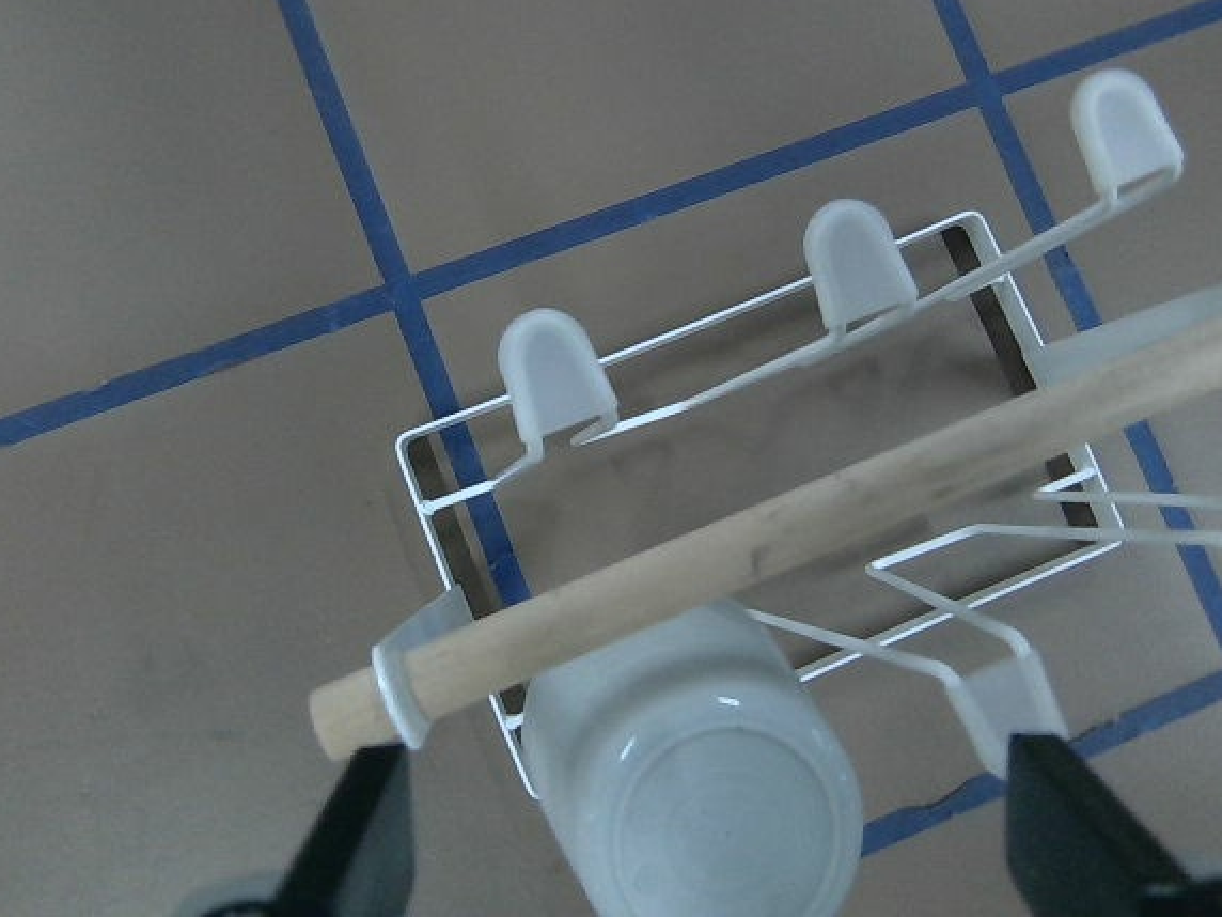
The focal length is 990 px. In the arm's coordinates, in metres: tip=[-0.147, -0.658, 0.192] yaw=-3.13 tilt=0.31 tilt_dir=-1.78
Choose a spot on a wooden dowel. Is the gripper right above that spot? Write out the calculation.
Wooden dowel: at (838, 511)
Where the gripper would land: (679, 734)
Gap right in the image ~ 0.028 m
Gap up in the image ~ 0.041 m
Image right, in the arm's axes = (cos(yaw), sin(yaw)) = (cos(-3.13), sin(-3.13)) = (-1.000, -0.012)
Image up, in the arm's axes = (-sin(yaw), cos(yaw)) = (0.012, -1.000)
Move = gap right * image right + gap up * image up = 0.028 * (-1.000, -0.012) + 0.041 * (0.012, -1.000) = (-0.028, -0.041) m
Goal = tip + move = (-0.147, -0.658) + (-0.028, -0.041) = (-0.175, -0.699) m
Distance to move = sqrt((-0.028)**2 + (-0.041)**2) = 0.050 m
Lined up (within 0.02 m)? 0.050 >= 0.02, so no
